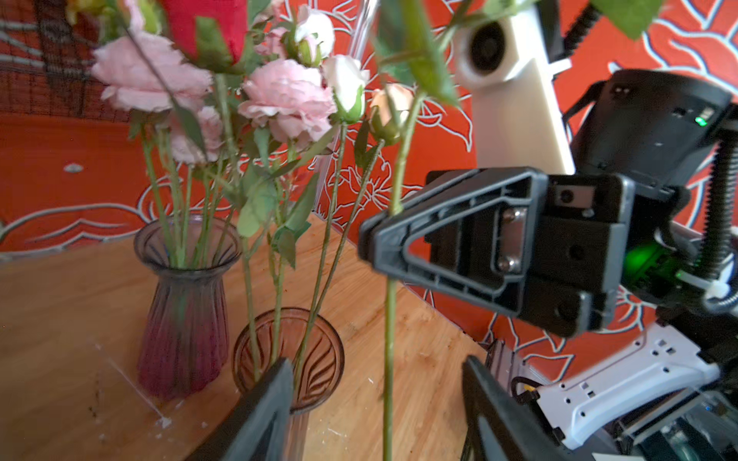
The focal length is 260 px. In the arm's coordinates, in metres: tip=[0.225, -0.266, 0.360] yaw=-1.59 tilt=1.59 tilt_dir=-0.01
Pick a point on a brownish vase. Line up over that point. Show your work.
Brownish vase: pixel (319, 359)
Where the gripper would land: below the picture
Gap right in the picture ≈ -0.002 m
Gap up in the picture ≈ 0.117 m
Picture right, in the arm's axes = (cos(yaw), sin(yaw)) = (cos(-1.59), sin(-1.59)) = (-0.019, -1.000)
Picture up, in the arm's axes = (-sin(yaw), cos(yaw)) = (1.000, -0.019)
Move = gap right × picture right + gap up × picture up = -0.002 × (-0.019, -1.000) + 0.117 × (1.000, -0.019) = (0.117, 0.000) m
Target = tip + move = (0.225, -0.266) + (0.117, 0.000) = (0.342, -0.266) m
Distance to move = √(0.117² + 0.000²) = 0.117 m
Lined up before the move (within 0.02 m)? 0.117 ≥ 0.02, so no
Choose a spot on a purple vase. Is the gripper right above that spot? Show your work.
Purple vase: pixel (183, 311)
Where the gripper would land: below the picture
Gap right in the picture ≈ -0.161 m
Gap up in the picture ≈ 0.164 m
Picture right, in the arm's axes = (cos(yaw), sin(yaw)) = (cos(-1.59), sin(-1.59)) = (-0.019, -1.000)
Picture up, in the arm's axes = (-sin(yaw), cos(yaw)) = (1.000, -0.019)
Move = gap right × picture right + gap up × picture up = -0.161 × (-0.019, -1.000) + 0.164 × (1.000, -0.019) = (0.167, 0.158) m
Target = tip + move = (0.225, -0.266) + (0.167, 0.158) = (0.392, -0.108) m
Distance to move = √(0.167² + 0.158²) = 0.230 m
Lined up (within 0.02 m)? 0.230 ≥ 0.02, so no
